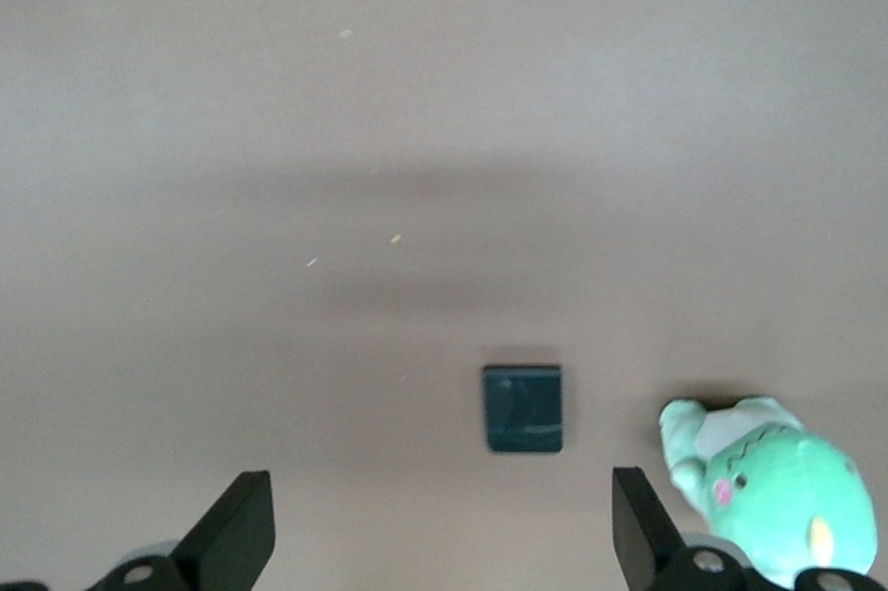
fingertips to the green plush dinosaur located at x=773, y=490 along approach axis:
7.3 inches
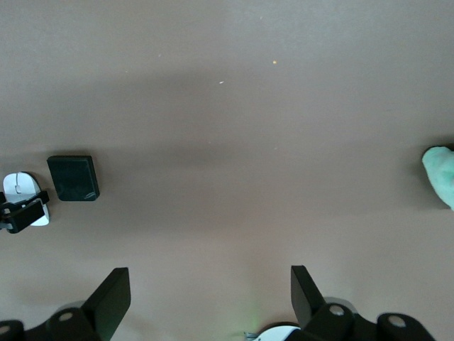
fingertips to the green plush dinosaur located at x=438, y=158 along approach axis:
10.2 inches
